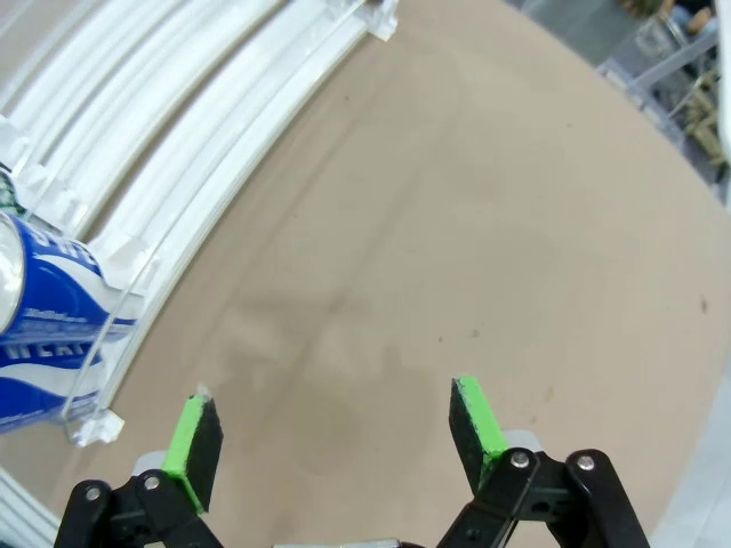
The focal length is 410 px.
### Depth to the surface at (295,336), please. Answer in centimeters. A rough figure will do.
26cm

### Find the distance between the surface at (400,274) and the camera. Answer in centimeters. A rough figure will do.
28cm

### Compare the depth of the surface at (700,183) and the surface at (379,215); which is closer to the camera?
the surface at (379,215)

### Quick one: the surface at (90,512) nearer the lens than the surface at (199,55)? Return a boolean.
true

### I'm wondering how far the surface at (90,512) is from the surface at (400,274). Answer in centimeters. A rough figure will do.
23cm

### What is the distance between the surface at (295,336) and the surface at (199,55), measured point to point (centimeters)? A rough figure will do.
22cm

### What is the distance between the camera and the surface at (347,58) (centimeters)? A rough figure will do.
29cm

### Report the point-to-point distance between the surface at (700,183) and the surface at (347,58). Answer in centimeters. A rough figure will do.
40cm

